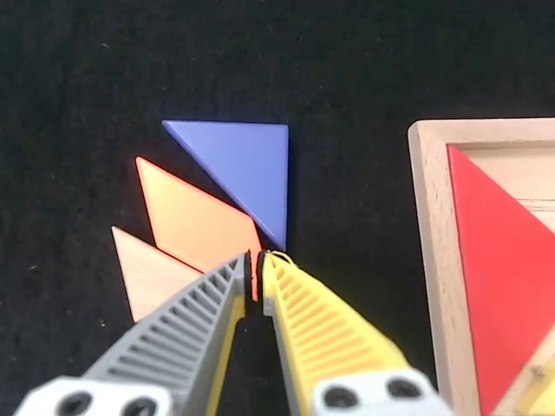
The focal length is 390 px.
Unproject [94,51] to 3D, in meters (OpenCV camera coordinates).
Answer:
(-0.070, -0.061, 0.160)

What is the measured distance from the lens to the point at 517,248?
14.4 cm

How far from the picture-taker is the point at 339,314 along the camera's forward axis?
3.77 inches

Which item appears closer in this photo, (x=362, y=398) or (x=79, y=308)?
(x=362, y=398)

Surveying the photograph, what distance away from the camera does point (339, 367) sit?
0.08 metres

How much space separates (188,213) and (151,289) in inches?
1.15

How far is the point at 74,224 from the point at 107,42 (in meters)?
0.07

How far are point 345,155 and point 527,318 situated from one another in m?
0.09

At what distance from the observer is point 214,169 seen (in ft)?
0.47

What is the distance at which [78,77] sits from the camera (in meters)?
0.16

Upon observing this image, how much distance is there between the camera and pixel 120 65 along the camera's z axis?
6.28 inches

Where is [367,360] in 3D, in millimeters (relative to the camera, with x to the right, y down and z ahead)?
(20, 32, 81)

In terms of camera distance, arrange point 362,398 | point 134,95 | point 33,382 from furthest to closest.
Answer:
1. point 134,95
2. point 33,382
3. point 362,398

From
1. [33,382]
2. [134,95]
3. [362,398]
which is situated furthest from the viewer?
[134,95]

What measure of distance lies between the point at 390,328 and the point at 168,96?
122mm

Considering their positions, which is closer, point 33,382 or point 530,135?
point 33,382

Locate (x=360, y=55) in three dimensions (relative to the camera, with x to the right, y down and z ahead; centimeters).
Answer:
(3.8, -6.2, 16.5)

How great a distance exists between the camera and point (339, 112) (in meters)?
0.16

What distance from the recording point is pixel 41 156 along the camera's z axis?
0.15 meters

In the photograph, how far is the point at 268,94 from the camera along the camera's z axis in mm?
160

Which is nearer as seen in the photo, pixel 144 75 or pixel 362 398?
pixel 362 398

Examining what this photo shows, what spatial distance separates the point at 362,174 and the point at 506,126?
0.199 feet

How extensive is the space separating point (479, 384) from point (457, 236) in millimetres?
50
